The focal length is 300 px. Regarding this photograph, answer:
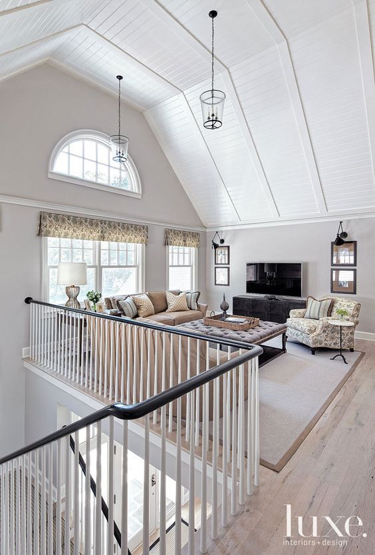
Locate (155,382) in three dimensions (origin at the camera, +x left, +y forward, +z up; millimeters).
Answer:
(292, 2691, -955)

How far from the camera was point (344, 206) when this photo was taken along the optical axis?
6156mm

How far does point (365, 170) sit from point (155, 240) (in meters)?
4.43

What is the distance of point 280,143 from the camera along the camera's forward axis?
5.62 metres

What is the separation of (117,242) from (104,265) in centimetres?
57

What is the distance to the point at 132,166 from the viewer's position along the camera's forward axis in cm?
641

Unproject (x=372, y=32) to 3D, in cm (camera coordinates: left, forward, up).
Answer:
(-245, 394, 325)

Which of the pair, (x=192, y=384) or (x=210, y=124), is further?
(x=210, y=124)

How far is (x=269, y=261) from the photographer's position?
745cm

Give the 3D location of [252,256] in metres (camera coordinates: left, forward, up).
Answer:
(-1.70, 7.73, 0.55)

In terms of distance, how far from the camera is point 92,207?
5.64 metres

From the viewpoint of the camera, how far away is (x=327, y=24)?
3.97m

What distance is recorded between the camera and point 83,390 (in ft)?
11.5

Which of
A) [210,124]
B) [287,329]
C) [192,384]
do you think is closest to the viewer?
[192,384]

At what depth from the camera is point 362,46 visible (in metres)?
4.08

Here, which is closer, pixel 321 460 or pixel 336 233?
pixel 321 460

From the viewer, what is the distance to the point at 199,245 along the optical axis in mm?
8258

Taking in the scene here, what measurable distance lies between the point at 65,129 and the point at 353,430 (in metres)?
5.95

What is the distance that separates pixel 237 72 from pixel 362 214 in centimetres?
365

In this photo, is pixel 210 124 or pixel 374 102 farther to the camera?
pixel 374 102

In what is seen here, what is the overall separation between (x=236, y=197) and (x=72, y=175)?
12.3ft

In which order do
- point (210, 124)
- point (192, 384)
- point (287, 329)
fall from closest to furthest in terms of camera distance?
point (192, 384) < point (210, 124) < point (287, 329)

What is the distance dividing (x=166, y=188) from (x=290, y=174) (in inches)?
112
